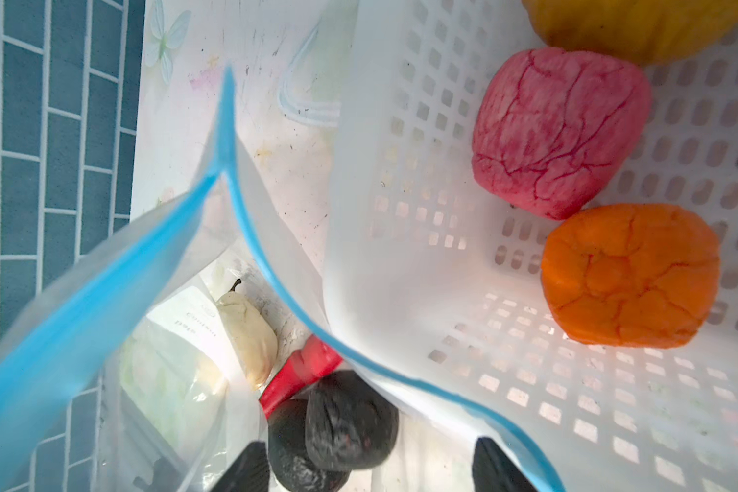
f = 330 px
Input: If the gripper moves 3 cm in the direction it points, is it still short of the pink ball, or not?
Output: Yes
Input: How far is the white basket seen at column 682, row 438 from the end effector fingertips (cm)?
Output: 10.3
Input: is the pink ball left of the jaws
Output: No
